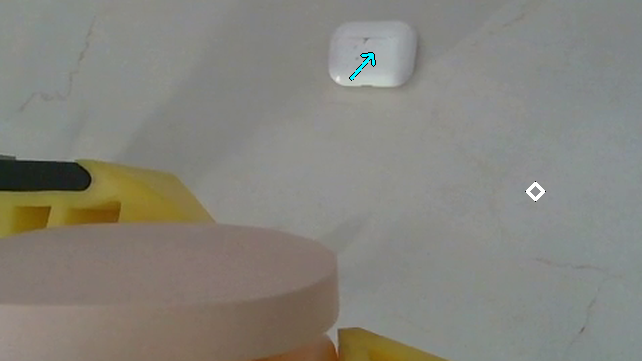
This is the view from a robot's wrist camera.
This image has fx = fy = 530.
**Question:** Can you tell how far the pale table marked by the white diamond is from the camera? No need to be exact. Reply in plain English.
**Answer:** The pale table marked by the white diamond lies at roughly 31cm from the camera.

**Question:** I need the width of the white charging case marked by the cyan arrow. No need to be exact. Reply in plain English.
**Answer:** The white charging case marked by the cyan arrow is approximately 6cm in width.

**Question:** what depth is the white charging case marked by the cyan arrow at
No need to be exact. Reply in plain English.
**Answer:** The z-distance from the camera to the white charging case marked by the cyan arrow is 35cm.

